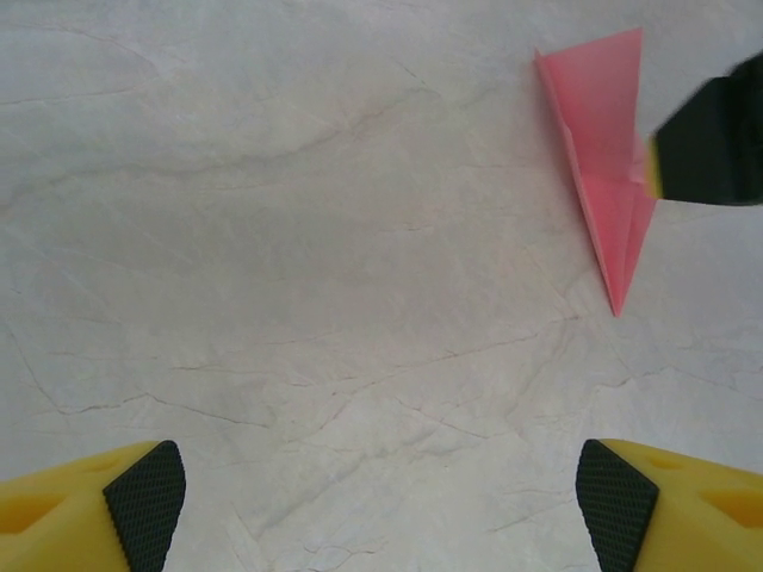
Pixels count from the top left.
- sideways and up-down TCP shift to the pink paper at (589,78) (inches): right: 7 / up: 2
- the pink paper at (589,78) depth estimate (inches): 14
